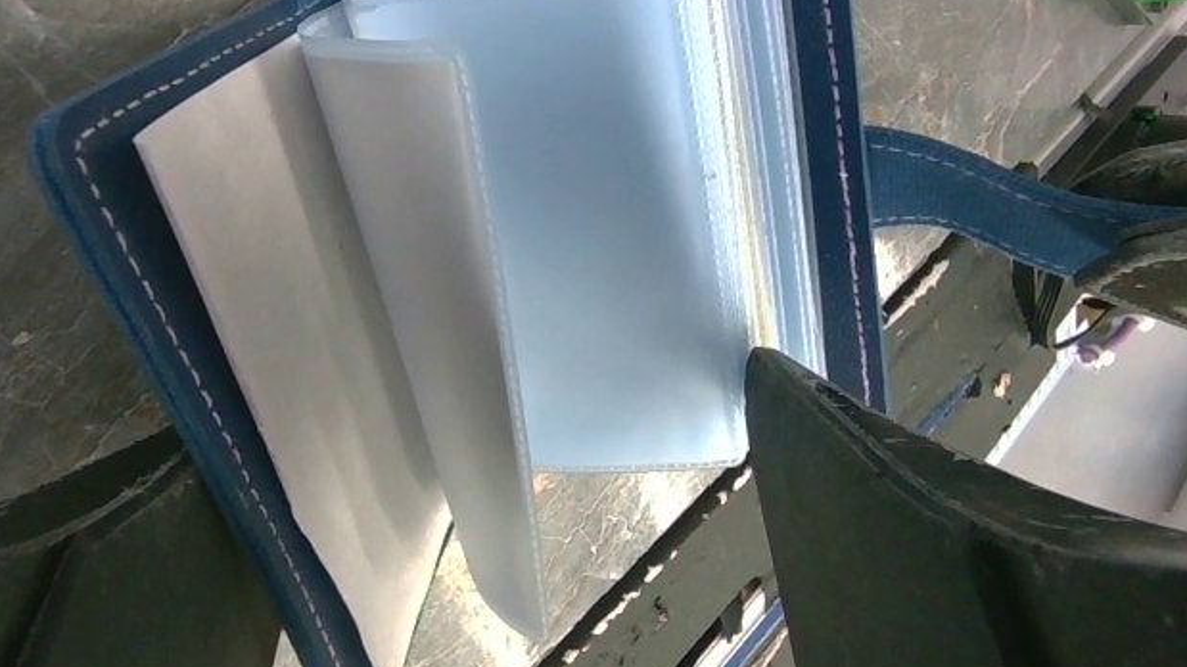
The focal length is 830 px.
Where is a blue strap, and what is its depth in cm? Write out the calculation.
Location: (938, 186)
Edge pixels: (1005, 252), (1026, 176)
Size in the image = √((1026 − 1005)² + (252 − 176)²) = 79 px
Real size ≈ 1.1 cm
Distance from the camera = focal length × real size / size in the image = 830 × 1.1 / 79 = 11.6 cm
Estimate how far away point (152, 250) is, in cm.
9.1
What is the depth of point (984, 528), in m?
0.072
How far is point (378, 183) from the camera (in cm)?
11.6
